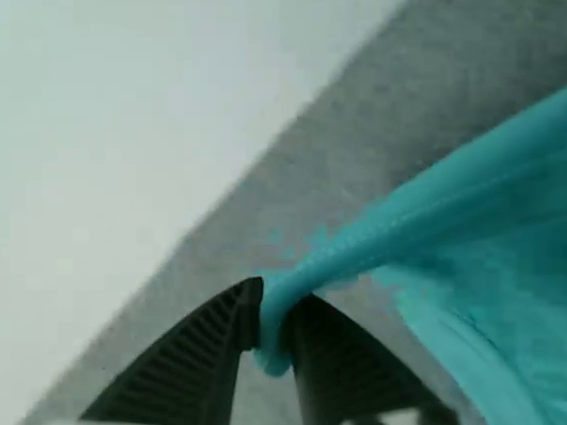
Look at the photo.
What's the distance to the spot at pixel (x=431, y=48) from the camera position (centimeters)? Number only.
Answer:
27.2
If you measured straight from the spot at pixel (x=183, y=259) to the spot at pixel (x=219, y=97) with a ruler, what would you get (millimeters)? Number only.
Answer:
135
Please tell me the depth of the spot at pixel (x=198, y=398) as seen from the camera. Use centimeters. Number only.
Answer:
8.7
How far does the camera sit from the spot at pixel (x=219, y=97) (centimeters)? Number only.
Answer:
34.1
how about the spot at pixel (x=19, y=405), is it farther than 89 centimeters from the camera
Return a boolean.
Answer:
False
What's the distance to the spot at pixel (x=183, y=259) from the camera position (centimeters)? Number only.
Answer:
37.2
